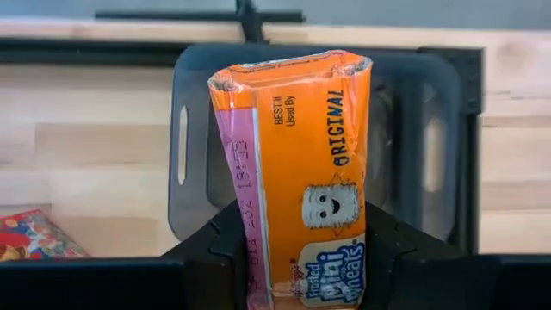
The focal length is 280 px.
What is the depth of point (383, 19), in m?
0.29
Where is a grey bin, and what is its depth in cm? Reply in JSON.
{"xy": [416, 89], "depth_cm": 25.7}
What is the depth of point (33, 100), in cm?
26.0
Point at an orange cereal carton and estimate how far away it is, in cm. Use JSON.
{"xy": [291, 102], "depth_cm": 6.5}
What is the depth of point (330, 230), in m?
0.07
